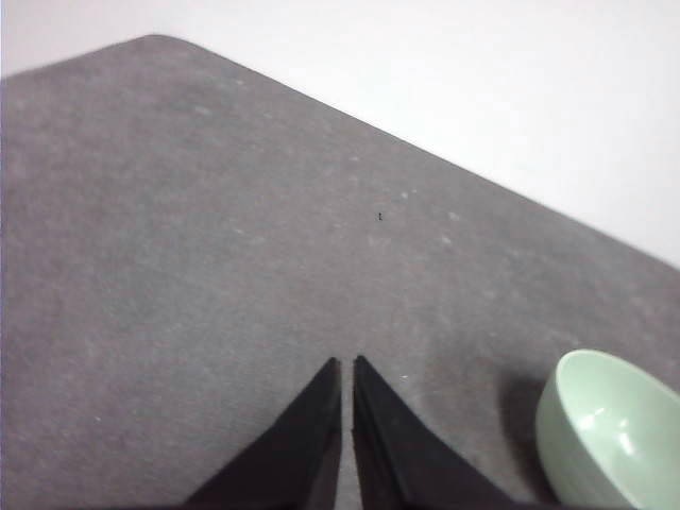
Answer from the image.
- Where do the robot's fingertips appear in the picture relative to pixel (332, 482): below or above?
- The robot's fingertips appear above pixel (332, 482) in the picture.
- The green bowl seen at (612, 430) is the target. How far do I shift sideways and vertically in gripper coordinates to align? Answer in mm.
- Go 180 mm right and 158 mm down.
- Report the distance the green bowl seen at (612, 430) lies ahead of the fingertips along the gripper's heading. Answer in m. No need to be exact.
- It's 0.16 m.
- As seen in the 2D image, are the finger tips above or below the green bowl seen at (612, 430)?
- In the 2D image, the finger tips are above the green bowl seen at (612, 430).
